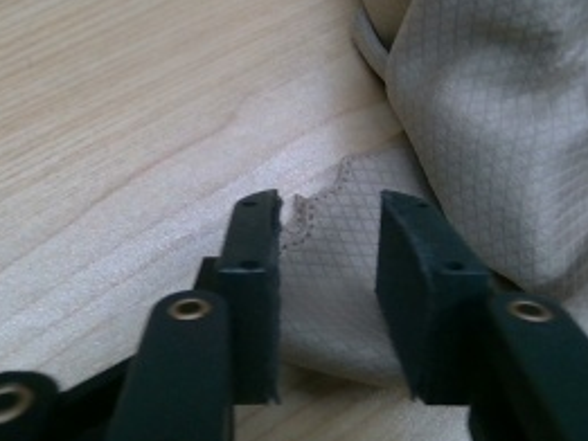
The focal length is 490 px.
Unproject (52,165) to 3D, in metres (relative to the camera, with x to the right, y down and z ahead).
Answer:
(-0.063, -0.014, 0.125)

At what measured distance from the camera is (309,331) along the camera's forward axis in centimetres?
9.2

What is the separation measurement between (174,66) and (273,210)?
0.069 m

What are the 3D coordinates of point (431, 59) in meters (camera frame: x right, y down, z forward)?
(0.029, -0.034, 0.103)

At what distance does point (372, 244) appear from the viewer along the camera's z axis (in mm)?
105

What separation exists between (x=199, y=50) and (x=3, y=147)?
0.060 m

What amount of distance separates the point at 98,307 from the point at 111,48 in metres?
0.077

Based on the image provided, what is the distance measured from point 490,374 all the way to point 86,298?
0.286ft

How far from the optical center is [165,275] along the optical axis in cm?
11.6

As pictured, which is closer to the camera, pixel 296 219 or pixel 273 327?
pixel 273 327

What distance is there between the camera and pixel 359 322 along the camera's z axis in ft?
0.312

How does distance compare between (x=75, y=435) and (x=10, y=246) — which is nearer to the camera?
(x=75, y=435)

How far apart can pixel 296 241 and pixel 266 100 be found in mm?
52

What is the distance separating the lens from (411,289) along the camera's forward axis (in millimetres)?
79

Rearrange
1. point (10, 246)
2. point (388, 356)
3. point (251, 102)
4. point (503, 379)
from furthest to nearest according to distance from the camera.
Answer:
1. point (251, 102)
2. point (10, 246)
3. point (388, 356)
4. point (503, 379)

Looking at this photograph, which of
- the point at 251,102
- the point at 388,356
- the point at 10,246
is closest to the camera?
the point at 388,356

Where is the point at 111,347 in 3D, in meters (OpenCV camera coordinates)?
(-0.041, 0.028, 0.109)

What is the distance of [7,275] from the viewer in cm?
11.3

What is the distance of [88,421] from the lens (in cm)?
6.5

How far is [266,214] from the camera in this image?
90 millimetres

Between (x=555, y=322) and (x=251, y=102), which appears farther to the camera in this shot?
(x=251, y=102)

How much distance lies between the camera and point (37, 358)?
0.107m

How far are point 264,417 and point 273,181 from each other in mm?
57
